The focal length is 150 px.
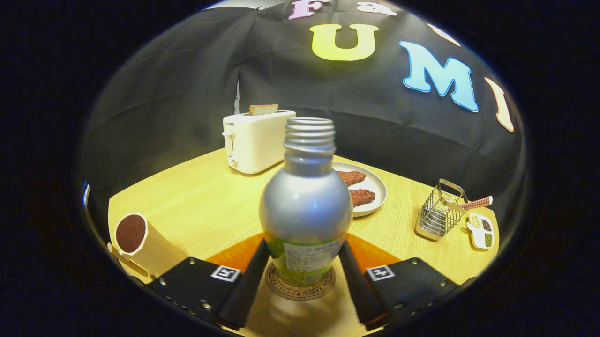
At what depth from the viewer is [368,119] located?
48.5 centimetres

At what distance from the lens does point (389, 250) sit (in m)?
0.18

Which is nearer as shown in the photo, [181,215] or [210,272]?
[210,272]

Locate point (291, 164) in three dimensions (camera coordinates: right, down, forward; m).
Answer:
(-0.006, -0.006, 0.076)

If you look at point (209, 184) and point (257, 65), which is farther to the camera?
point (257, 65)

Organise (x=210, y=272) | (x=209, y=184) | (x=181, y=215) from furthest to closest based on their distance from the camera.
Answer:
(x=209, y=184)
(x=181, y=215)
(x=210, y=272)

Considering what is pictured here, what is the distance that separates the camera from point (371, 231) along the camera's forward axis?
0.726 ft

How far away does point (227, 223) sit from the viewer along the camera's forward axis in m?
0.23

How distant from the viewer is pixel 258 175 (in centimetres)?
39.2

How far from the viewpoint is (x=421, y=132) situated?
387mm

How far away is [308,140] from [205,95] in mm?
991

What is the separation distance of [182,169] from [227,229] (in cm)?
36.8

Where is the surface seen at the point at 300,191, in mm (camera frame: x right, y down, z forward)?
(-2, 9, 74)

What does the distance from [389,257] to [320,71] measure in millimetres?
692

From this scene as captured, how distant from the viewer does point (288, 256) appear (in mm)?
86

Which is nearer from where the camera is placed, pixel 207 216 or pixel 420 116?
pixel 207 216

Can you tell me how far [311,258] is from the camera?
84 mm

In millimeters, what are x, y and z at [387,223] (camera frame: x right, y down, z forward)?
(152, 102, 236)

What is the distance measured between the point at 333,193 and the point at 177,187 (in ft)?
1.41

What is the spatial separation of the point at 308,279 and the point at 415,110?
1.895 ft

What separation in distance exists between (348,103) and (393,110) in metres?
0.17

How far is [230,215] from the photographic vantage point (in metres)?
0.25

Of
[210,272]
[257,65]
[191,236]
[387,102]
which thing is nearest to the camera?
[210,272]
